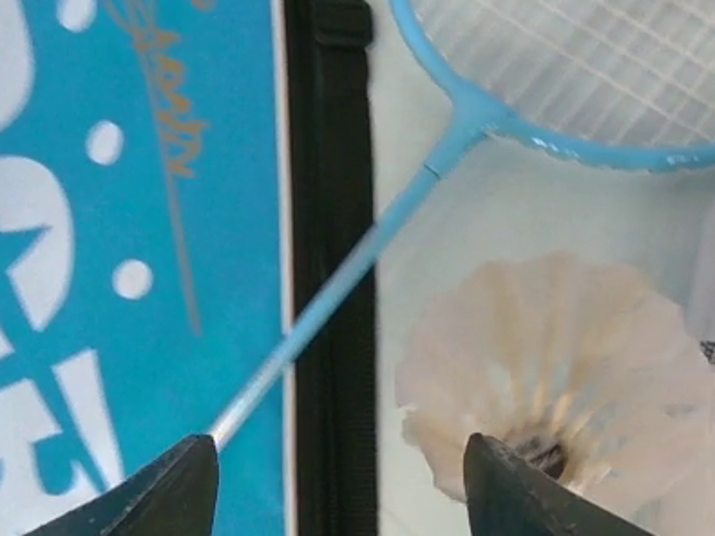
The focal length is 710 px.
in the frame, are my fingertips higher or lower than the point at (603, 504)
higher
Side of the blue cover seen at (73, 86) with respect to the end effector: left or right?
left
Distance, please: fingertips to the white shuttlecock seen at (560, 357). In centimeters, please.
around 6 centimeters
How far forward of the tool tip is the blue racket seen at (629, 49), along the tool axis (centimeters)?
around 14 centimeters
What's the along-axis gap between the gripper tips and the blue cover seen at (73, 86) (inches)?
around 8 inches
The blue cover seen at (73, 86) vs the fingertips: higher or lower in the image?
higher
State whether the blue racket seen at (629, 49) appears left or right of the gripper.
right
